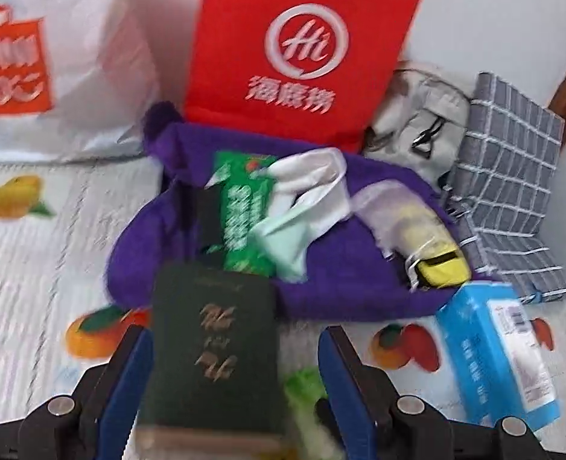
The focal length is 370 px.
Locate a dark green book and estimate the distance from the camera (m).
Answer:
[210, 351], 0.194 m

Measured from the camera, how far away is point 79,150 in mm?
316

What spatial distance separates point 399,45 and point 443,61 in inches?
8.22

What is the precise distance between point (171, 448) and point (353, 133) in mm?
397

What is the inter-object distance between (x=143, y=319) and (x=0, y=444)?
0.206 m

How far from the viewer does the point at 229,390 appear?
0.181 meters

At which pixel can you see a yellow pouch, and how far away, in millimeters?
(441, 265), 358 millimeters

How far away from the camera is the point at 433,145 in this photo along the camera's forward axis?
47.2cm

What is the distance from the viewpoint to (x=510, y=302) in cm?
32.3

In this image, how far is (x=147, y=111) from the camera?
36.7 cm

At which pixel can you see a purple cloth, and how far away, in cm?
(338, 260), 36.1 cm

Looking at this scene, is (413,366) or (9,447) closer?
(9,447)

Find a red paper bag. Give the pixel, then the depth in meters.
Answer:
(300, 43), 0.351 meters

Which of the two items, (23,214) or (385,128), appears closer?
(23,214)

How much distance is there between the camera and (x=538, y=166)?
0.494 m

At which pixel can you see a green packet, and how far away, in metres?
[242,204], 0.322 metres

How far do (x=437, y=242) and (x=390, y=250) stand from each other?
53 mm

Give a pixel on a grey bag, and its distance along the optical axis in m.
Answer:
(423,115), 0.461 m

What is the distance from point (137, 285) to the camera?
246 mm

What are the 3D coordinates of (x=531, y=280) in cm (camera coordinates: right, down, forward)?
(35.0, 6.6, 43.1)

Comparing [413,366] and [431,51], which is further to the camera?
[431,51]

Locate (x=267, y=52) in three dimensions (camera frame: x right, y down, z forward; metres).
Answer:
(-0.012, -0.183, 0.354)

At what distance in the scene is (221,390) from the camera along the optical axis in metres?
0.180
